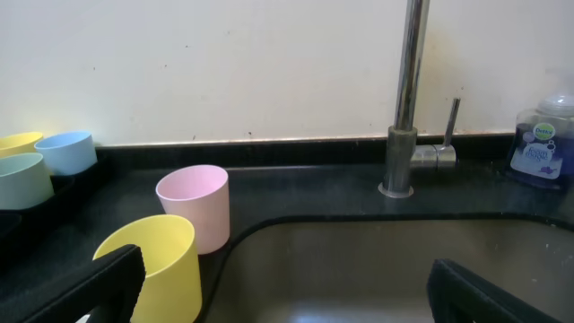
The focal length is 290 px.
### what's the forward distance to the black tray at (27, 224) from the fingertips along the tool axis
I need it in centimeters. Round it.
19

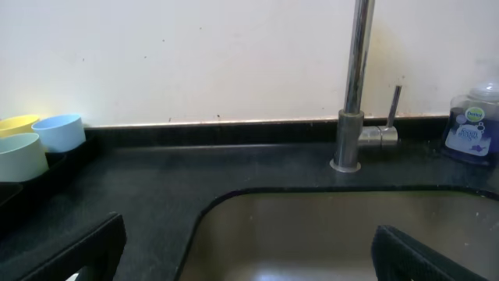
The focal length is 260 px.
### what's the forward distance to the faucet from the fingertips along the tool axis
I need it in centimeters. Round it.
28

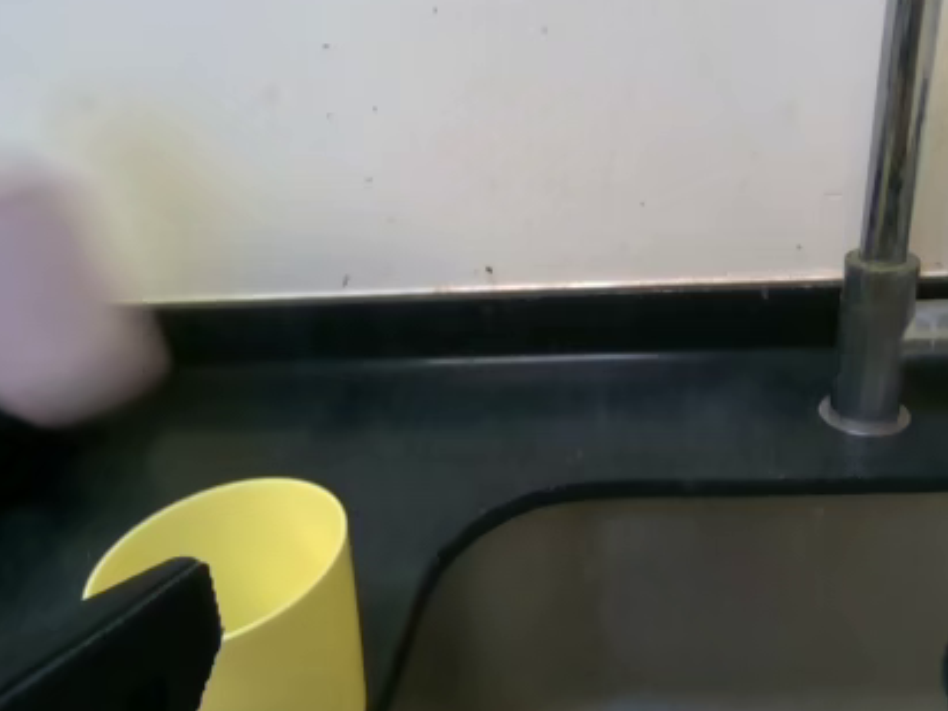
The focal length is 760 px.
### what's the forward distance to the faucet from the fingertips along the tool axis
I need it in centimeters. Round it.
28

